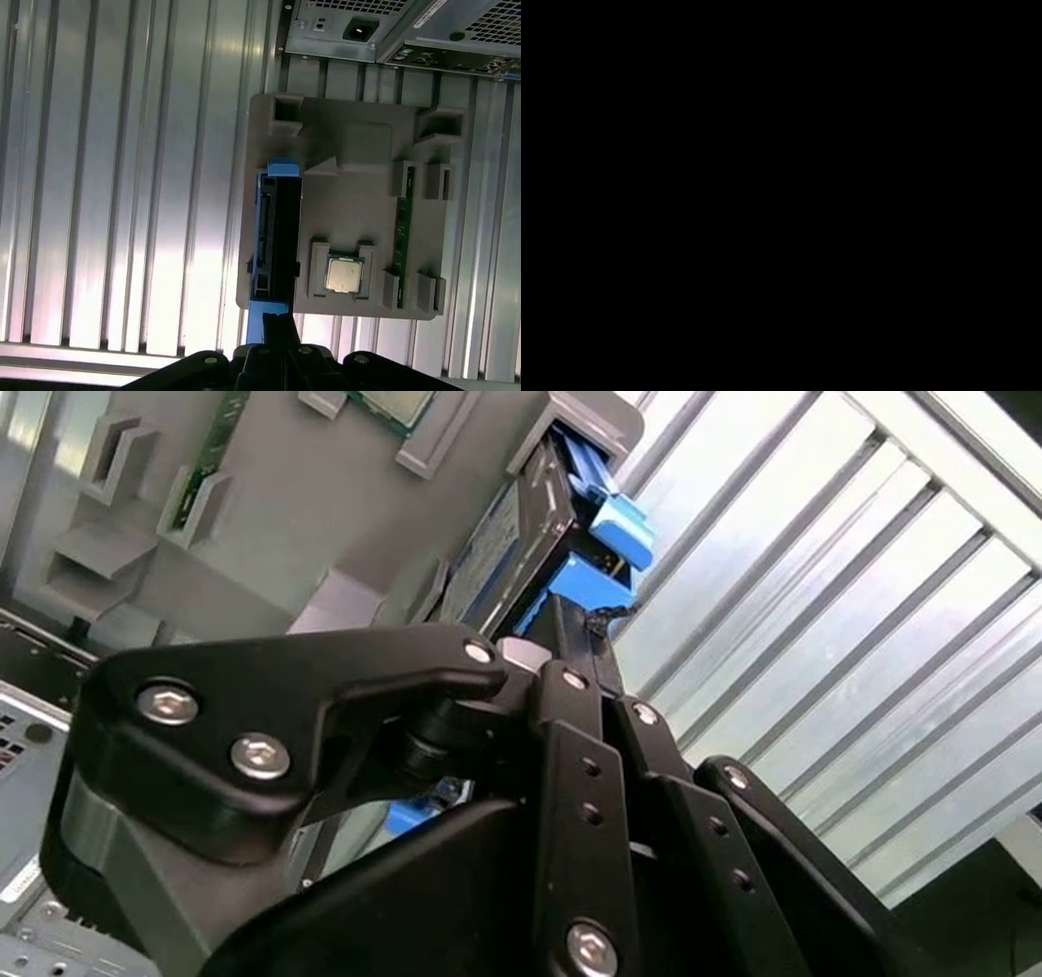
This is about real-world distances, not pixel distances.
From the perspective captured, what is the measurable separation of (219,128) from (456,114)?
22.4cm

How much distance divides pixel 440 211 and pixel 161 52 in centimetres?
32.8

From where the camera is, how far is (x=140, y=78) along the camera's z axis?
0.325 meters

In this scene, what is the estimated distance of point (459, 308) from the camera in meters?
0.338

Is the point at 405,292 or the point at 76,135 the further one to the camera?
the point at 76,135

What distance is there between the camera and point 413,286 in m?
0.325

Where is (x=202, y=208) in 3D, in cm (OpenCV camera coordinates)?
(-6.0, 1.0, 32.9)

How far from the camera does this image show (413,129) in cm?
32.5

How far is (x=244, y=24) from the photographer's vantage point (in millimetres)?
327

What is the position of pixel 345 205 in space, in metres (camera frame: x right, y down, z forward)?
(0.085, 0.006, 0.325)

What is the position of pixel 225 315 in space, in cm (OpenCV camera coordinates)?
(-3.7, 12.0, 33.2)

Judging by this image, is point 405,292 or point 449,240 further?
point 449,240

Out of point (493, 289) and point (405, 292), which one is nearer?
point (405, 292)

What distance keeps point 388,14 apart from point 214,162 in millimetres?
202

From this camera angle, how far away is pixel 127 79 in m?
0.325

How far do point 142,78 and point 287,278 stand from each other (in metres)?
0.262

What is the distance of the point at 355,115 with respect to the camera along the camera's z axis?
32.5 cm

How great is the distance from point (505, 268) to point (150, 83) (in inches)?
16.45

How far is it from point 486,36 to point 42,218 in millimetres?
435

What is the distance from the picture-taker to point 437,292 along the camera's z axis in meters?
0.308

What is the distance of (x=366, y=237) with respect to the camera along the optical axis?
32.5 cm
